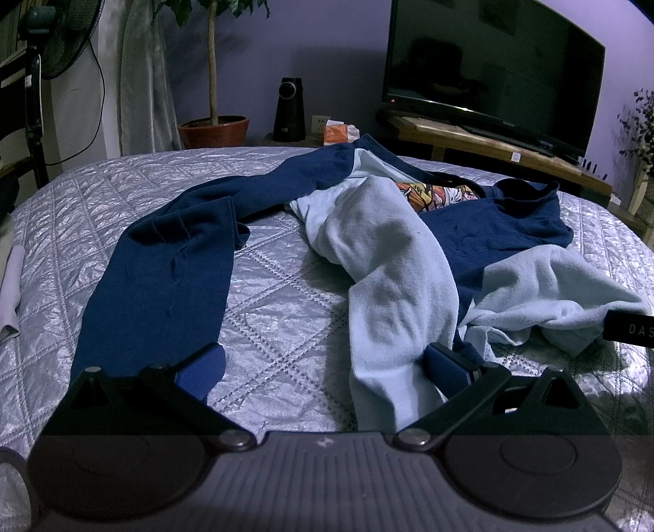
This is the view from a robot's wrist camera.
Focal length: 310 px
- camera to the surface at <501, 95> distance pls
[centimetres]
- It's 79.2 cm away.
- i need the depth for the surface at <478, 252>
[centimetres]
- It's 22.2 cm away.
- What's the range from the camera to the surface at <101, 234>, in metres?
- I'd estimate 0.224 m.
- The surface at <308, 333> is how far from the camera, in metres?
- I'd estimate 0.157 m.
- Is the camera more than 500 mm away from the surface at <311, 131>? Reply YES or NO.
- YES.
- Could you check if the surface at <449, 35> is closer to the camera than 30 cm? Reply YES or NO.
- NO.
